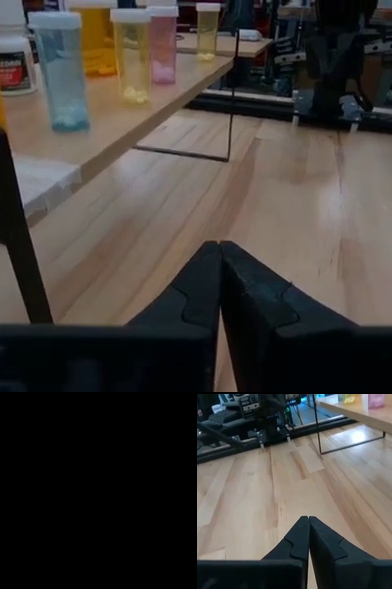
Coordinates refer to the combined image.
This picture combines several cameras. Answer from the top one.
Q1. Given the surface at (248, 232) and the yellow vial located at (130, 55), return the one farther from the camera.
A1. surface at (248, 232)

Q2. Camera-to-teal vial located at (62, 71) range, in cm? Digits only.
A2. 19.3

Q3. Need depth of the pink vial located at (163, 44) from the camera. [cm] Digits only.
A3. 30.2

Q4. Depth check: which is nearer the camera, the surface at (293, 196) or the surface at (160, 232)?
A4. surface at (160, 232)

